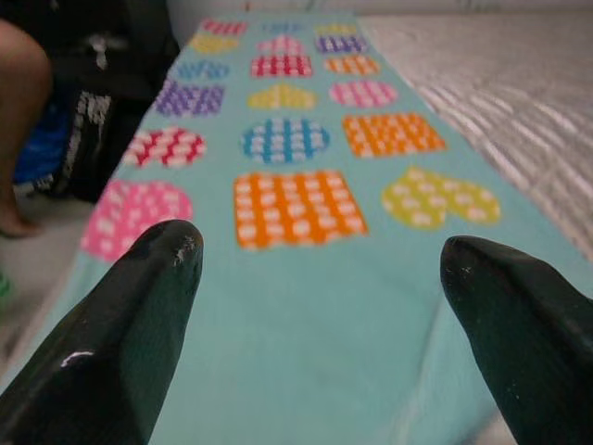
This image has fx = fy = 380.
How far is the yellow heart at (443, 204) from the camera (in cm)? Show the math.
Physical size ≈ 12.6 cm
Opposite edges: (384, 189), (497, 219)
Size in pixels = √((497 - 384)² + (219 - 189)²) = 117 px
Depth = focal length × physical size / size in pixels = 380 × 12.6 / 117 = 40.9 cm
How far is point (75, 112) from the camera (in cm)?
101.0
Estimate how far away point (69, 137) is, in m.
1.031
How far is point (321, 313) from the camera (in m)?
0.301
